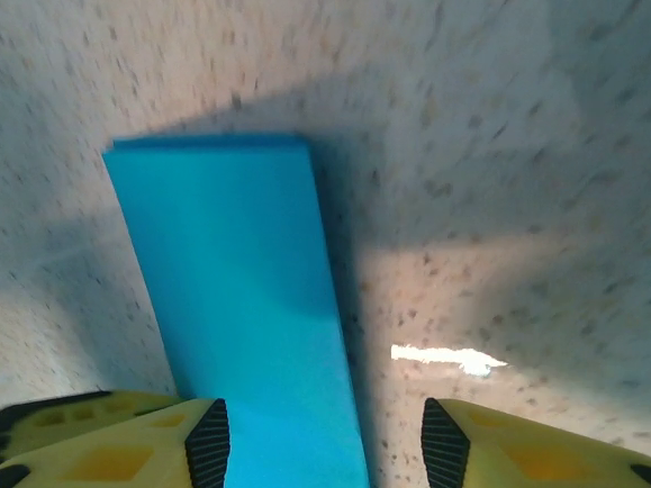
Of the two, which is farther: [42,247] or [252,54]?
[42,247]

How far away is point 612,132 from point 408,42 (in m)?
0.041

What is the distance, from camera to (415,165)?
9.6cm

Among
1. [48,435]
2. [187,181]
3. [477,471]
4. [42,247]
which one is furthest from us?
[42,247]

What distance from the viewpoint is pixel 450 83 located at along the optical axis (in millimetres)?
87

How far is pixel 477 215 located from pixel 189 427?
69 mm

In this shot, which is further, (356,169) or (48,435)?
(48,435)

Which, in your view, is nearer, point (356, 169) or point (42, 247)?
point (356, 169)

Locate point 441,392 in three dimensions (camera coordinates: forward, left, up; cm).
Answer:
(11.4, -3.0, -3.9)

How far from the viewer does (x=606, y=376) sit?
0.297 ft

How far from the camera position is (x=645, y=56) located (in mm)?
71

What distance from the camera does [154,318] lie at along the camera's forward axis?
0.563ft

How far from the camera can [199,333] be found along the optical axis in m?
0.156

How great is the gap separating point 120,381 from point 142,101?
139 millimetres

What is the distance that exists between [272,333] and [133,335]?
0.084 metres

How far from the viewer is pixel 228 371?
0.506 ft

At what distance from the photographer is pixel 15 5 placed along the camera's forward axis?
0.148 meters

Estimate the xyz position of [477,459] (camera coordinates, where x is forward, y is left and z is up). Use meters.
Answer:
(0.063, -0.022, -0.032)

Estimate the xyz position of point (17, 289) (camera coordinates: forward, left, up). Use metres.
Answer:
(0.232, 0.167, -0.025)

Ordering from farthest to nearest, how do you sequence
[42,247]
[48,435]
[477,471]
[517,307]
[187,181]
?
[42,247], [48,435], [187,181], [517,307], [477,471]

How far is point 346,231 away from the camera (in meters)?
0.111

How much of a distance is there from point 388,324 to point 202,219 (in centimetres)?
6.3

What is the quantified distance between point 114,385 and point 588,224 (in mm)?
214
